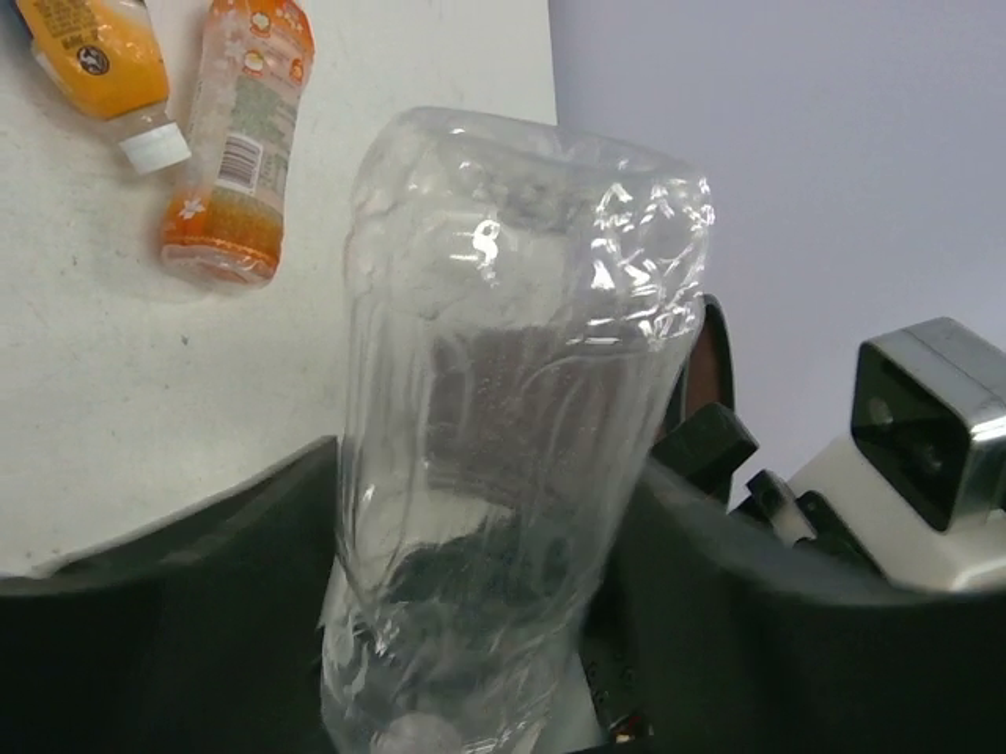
> Let me know the length of the white cap located at 154,150. I need it in cm. Number only.
2.9
> Distance, the white cap located at 154,150 to the small orange bottle located at 222,234, in cm? Number only.
5.2
